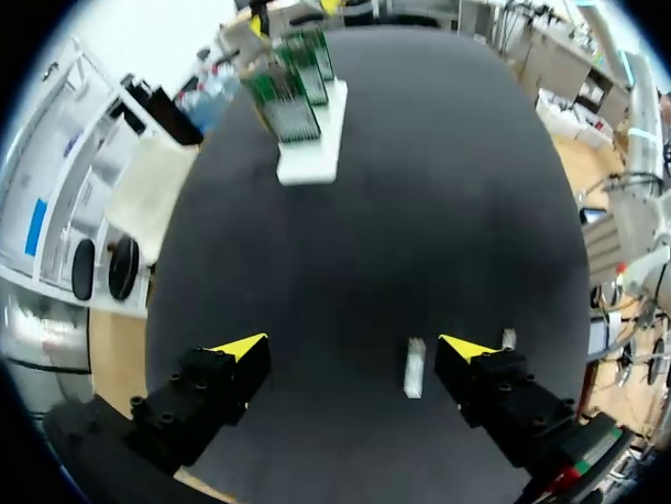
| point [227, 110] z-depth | 41.7 cm |
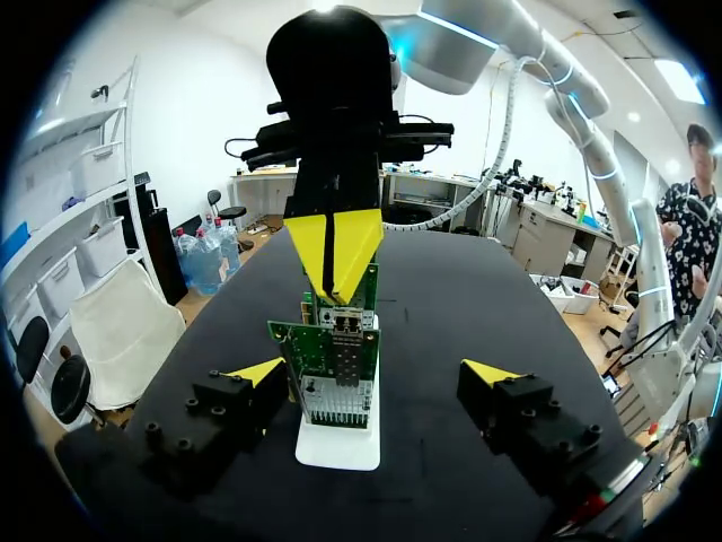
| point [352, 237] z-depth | 10.0 cm |
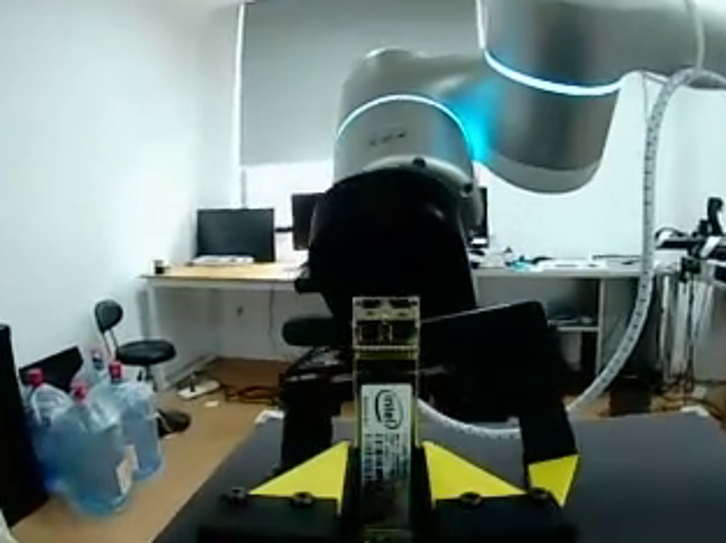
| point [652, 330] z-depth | 240.5 cm |
